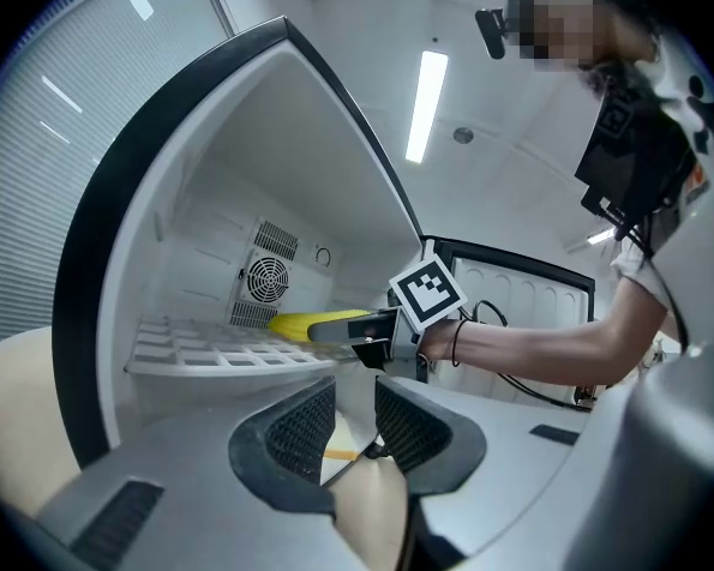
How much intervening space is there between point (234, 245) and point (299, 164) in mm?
158

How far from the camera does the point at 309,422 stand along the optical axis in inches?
2.86

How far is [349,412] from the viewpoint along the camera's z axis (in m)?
0.338

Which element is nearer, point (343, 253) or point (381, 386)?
point (381, 386)

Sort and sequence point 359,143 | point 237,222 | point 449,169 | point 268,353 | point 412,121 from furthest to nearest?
point 449,169 → point 412,121 → point 237,222 → point 268,353 → point 359,143

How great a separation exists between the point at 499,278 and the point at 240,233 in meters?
0.471

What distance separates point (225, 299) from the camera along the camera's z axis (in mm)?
243

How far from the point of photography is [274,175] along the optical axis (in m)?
0.211

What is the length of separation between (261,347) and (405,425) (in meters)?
0.180

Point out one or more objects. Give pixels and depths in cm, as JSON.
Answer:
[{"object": "shelf", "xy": [207, 348], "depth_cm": 13.2}]

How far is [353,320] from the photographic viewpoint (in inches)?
8.18

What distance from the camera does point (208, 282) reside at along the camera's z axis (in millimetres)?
219

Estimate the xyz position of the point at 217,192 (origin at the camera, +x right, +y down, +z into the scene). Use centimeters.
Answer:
(-20.3, -13.7, 20.8)

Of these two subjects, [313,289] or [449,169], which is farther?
[449,169]

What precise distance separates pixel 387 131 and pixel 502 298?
283.1 cm

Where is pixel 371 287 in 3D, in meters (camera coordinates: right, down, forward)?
(0.031, 0.004, 0.388)

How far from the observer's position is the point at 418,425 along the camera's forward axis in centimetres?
6.3

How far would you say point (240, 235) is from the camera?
0.252 m
